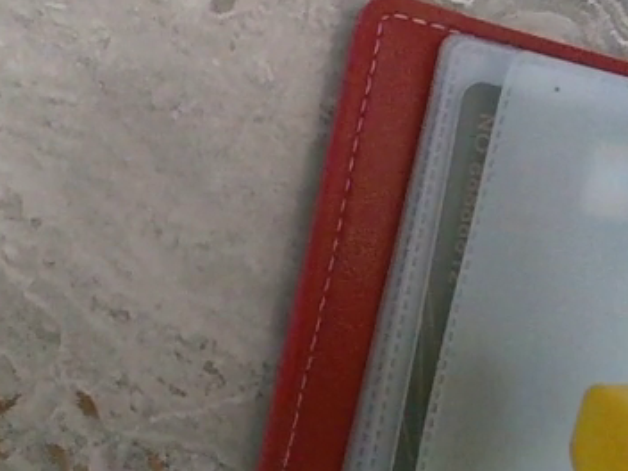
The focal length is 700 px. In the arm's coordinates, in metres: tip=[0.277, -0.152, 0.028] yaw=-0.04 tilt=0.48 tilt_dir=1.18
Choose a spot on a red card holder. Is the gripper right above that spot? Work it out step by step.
Red card holder: pixel (402, 31)
Spot straight below the gripper: (207, 390)
Gap right in the image ≈ 0.030 m
Gap up in the image ≈ 0.055 m
Image right, in the arm's axes = (cos(yaw), sin(yaw)) = (cos(-0.04), sin(-0.04)) = (0.999, -0.040)
Image up, in the arm's axes = (-sin(yaw), cos(yaw)) = (0.040, 0.999)
Move = gap right × image right + gap up × image up = 0.030 × (0.999, -0.040) + 0.055 × (0.040, 0.999) = (0.032, 0.054) m
Goal = tip + move = (0.277, -0.152) + (0.032, 0.054) = (0.309, -0.098) m
Distance to move = √(0.032² + 0.054²) = 0.063 m
Lined up (within 0.02 m)? 0.063 ≥ 0.02, so no
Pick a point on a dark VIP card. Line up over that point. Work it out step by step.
Dark VIP card: pixel (480, 99)
Spot straight below the gripper: (207, 390)
Gap right in the image ≈ 0.043 m
Gap up in the image ≈ 0.045 m
Image right, in the arm's axes = (cos(yaw), sin(yaw)) = (cos(-0.04), sin(-0.04)) = (0.999, -0.040)
Image up, in the arm's axes = (-sin(yaw), cos(yaw)) = (0.040, 0.999)
Move = gap right × image right + gap up × image up = 0.043 × (0.999, -0.040) + 0.045 × (0.040, 0.999) = (0.045, 0.043) m
Goal = tip + move = (0.277, -0.152) + (0.045, 0.043) = (0.322, -0.109) m
Distance to move = √(0.045² + 0.043²) = 0.062 m
Lined up to begin with (within 0.02 m)? 0.062 ≥ 0.02, so no
